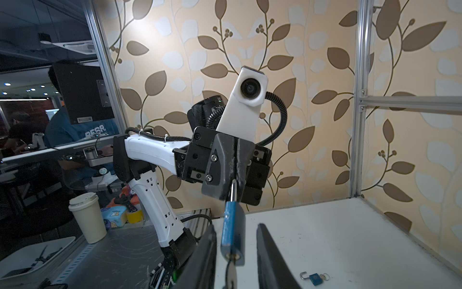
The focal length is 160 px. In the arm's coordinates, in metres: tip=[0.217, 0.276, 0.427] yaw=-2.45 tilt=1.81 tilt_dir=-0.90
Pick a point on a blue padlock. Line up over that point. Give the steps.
Blue padlock: pixel (232, 230)
Where the gripper would land: (235, 232)
Gap right in the picture ≈ 0.000 m
Gap up in the picture ≈ -0.005 m
Picture right, in the arm's axes = (cos(yaw), sin(yaw)) = (cos(-2.45), sin(-2.45)) = (-0.770, -0.638)
Picture up, in the arm's axes = (-sin(yaw), cos(yaw)) = (0.638, -0.770)
Move = gap right × picture right + gap up × picture up = 0.000 × (-0.770, -0.638) + (-0.005) × (0.638, -0.770) = (-0.003, 0.004) m
Goal = tip + move = (0.217, 0.276) + (-0.003, 0.004) = (0.214, 0.280) m
Distance to move = √((-0.003)² + 0.004²) = 0.005 m
Already lined up (within 0.02 m)? 0.005 < 0.02, so yes
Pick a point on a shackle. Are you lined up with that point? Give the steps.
Shackle: pixel (233, 190)
Where the gripper would land: (235, 232)
Gap right in the picture ≈ 0.001 m
Gap up in the picture ≈ 0.023 m
Picture right, in the arm's axes = (cos(yaw), sin(yaw)) = (cos(-2.45), sin(-2.45)) = (-0.770, -0.638)
Picture up, in the arm's axes = (-sin(yaw), cos(yaw)) = (0.638, -0.770)
Move = gap right × picture right + gap up × picture up = 0.001 × (-0.770, -0.638) + 0.023 × (0.638, -0.770) = (0.014, -0.018) m
Goal = tip + move = (0.217, 0.276) + (0.014, -0.018) = (0.231, 0.258) m
Distance to move = √(0.014² + (-0.018)²) = 0.023 m
Lined up (within 0.02 m)? 0.023 ≥ 0.02, so no
